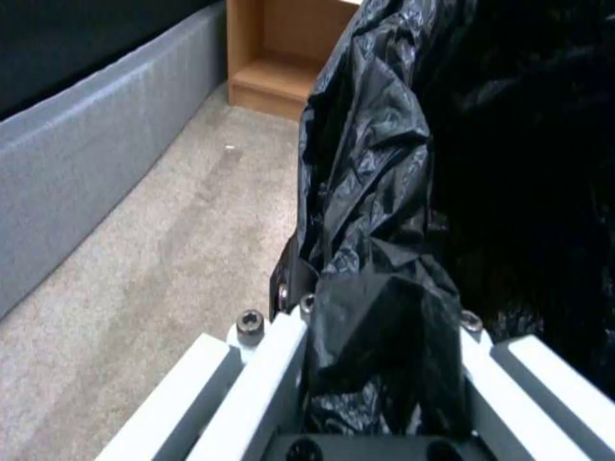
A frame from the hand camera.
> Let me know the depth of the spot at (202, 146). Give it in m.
Estimated at 0.799 m.
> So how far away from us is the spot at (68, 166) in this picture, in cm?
Close to 49.9 cm.
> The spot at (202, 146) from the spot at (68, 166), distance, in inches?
About 13.1 in.
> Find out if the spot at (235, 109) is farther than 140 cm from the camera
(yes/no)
No.
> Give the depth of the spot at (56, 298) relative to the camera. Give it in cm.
Roughly 48.1 cm from the viewpoint.
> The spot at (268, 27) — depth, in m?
The depth is 1.121 m.
